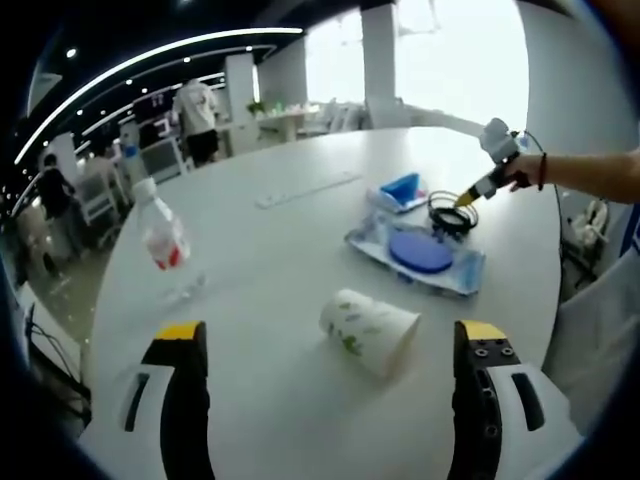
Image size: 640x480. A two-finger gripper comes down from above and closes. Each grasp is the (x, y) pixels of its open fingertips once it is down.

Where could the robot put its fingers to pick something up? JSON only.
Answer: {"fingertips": [[350, 373], [391, 304]]}

